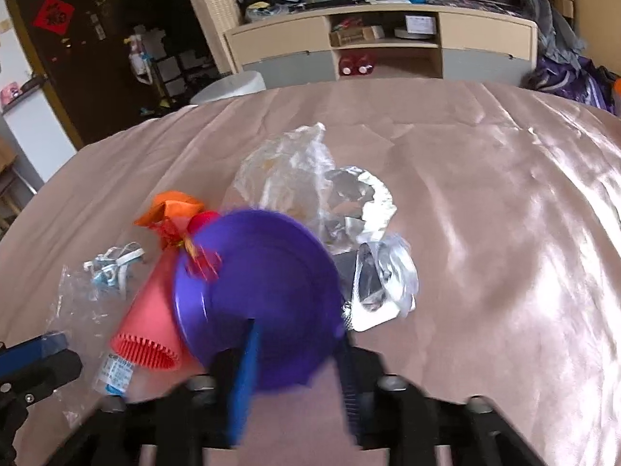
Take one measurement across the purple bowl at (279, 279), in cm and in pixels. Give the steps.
Actual size: about 7.8 cm
Edge pixels: (242, 210), (273, 390)
Size in the image = sqrt((273 - 242)^2 + (390 - 210)^2) = 183 px
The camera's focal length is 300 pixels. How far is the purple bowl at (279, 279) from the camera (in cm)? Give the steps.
Depth = focal length * actual size / size in the image = 300 * 7.8 / 183 = 12.8 cm
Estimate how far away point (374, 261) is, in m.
0.12
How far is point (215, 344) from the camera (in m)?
0.13
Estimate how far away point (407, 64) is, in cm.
120.5
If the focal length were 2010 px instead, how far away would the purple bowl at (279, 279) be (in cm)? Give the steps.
Depth = focal length * actual size / size in the image = 2010 * 7.8 / 183 = 85.7 cm
